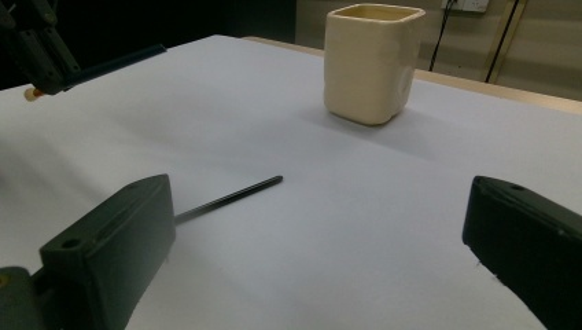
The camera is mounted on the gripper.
Input: Camera-to-point (239,233) range?
Output: 21.6 cm.
Input: Camera distance of point (459,182)?
Output: 25.4 cm.
Input: what is distance of the wand @ (229,198) to the camera
Output: 24.5 cm.
Input: Estimate, in the real 3D scene, the distance from point (487,290) to the wand @ (229,198).
Output: 18.6 cm.
Input: How much distance separates the camera from point (106,136)?
Output: 33.2 cm.
Input: Calculate the distance from point (459,182) to point (372,257).
Output: 11.7 cm.
Input: Which sits closer to the camera, point (424,39) or point (372,257), in this frame?
Output: Point (372,257).
